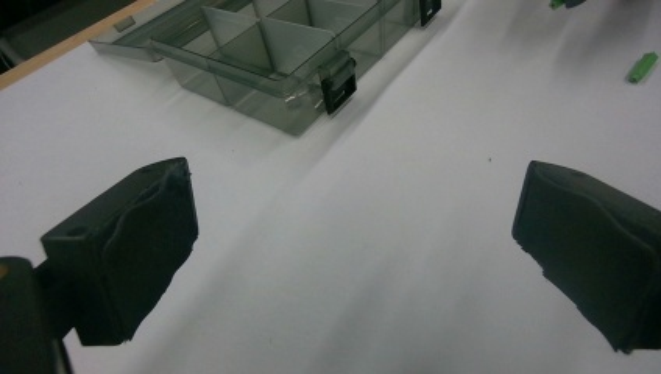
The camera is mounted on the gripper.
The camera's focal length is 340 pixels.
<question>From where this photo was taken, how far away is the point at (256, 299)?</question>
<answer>15 cm</answer>
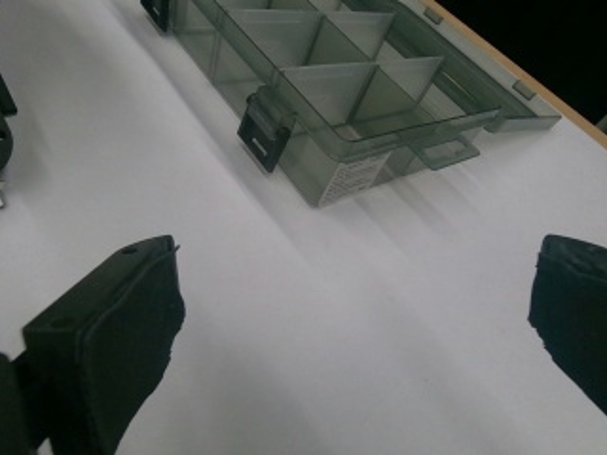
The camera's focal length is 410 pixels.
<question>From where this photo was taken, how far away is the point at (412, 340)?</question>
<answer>16 cm</answer>
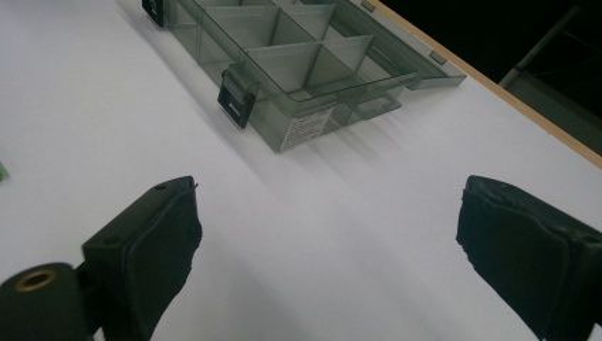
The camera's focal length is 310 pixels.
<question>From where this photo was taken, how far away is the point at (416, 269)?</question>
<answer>17 cm</answer>
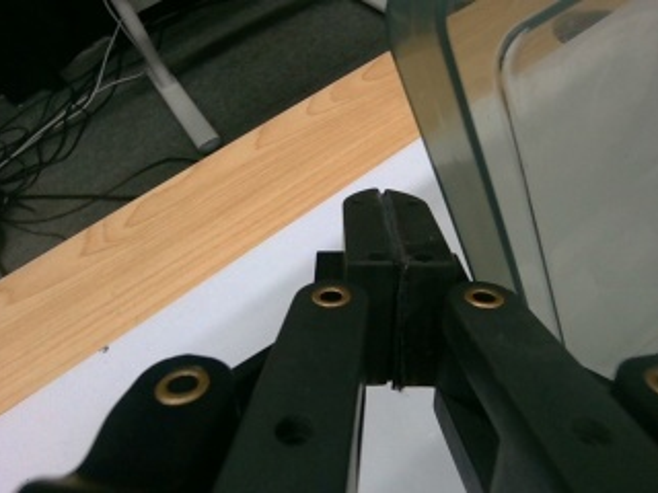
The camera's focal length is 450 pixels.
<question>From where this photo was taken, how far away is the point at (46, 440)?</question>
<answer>19 cm</answer>
